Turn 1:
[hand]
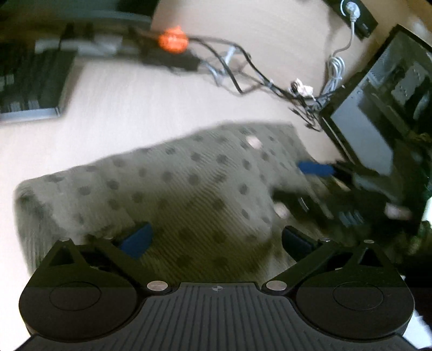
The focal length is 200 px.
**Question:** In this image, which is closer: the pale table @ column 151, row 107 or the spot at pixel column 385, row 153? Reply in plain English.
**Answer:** Of the pale table @ column 151, row 107 and the spot at pixel column 385, row 153, the shallower in depth is the pale table @ column 151, row 107.

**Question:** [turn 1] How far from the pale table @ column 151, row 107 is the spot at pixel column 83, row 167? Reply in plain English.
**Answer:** Going straight from the spot at pixel column 83, row 167 to the pale table @ column 151, row 107 covers 12.8cm.

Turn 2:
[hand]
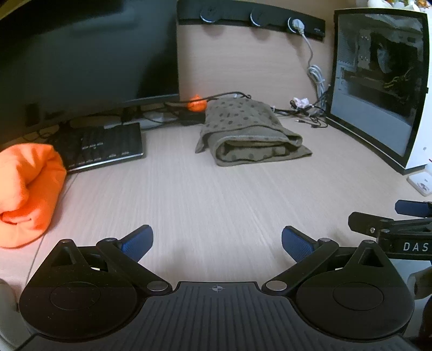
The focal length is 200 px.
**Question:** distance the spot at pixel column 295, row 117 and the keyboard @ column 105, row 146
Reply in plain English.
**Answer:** Straight-line distance, the spot at pixel column 295, row 117 to the keyboard @ column 105, row 146: 58.3cm.

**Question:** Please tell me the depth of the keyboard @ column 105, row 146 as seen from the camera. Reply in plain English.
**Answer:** In this image, the depth of the keyboard @ column 105, row 146 is roughly 37.6cm.

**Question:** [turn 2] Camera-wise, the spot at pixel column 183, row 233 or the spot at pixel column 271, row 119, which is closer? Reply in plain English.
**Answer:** The nearer to the camera, of the spot at pixel column 183, row 233 and the spot at pixel column 271, row 119, is the spot at pixel column 183, row 233.

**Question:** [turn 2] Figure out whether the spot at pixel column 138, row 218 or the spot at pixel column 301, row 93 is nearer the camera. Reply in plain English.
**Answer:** Looking at the spot at pixel column 301, row 93 and the spot at pixel column 138, row 218, the camera sits closer to the spot at pixel column 138, row 218.

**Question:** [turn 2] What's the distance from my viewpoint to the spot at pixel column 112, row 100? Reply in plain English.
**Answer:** From the lens, the spot at pixel column 112, row 100 is about 40.9cm away.

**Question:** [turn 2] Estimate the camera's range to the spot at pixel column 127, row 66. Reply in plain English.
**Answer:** The spot at pixel column 127, row 66 is at a depth of 37.9cm.

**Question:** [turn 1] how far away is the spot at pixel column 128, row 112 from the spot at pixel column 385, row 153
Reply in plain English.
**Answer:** The distance of the spot at pixel column 385, row 153 from the spot at pixel column 128, row 112 is about 51.2cm.

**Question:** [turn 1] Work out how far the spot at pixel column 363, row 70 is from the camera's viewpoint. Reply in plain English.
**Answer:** In camera coordinates, the spot at pixel column 363, row 70 has a depth of 36.2cm.

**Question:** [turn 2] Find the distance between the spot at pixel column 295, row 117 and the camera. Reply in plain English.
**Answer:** Seen from the camera, the spot at pixel column 295, row 117 lies at a depth of 63.1cm.

